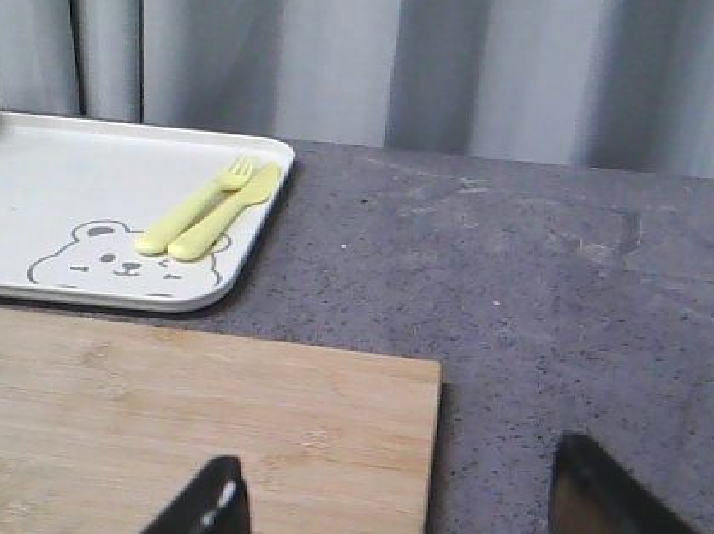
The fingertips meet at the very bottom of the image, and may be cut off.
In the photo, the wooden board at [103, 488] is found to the left of the gripper.
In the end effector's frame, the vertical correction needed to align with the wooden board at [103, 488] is 0.130m down.
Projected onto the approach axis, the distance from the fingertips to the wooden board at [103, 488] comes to 0.194m.
